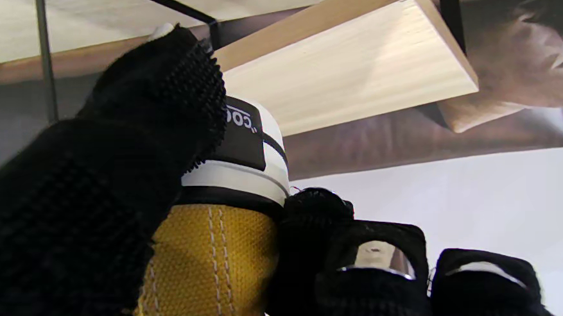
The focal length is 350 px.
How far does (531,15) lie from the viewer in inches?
15.42

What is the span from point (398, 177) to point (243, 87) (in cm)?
26.7

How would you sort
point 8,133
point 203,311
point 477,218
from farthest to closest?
point 8,133, point 477,218, point 203,311

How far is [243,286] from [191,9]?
1.316 ft

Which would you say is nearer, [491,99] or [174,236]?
[174,236]

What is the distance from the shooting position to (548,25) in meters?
0.39

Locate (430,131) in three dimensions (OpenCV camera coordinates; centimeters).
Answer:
(16.8, -2.9, 39.6)

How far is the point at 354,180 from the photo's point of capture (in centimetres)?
40.6

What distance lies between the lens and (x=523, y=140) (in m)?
0.38

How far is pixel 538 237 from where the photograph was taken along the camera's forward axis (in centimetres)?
37.0

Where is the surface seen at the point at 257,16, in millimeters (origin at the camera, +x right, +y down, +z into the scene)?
(-28, -171, 443)

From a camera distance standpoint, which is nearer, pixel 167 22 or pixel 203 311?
pixel 203 311

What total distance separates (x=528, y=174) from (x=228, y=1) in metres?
0.39

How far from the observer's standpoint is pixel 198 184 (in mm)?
99

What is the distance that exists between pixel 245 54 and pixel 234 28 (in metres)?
0.31

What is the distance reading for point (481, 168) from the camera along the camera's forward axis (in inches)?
15.11

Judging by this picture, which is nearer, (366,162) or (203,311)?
(203,311)

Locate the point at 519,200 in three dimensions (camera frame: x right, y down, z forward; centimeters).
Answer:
(26.2, 4.7, 37.6)

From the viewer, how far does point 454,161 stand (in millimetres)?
388

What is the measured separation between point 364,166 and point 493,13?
222 mm

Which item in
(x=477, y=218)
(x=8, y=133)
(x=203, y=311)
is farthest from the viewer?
(x=8, y=133)

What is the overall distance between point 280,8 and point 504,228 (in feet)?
1.18

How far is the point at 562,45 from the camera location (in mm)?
382
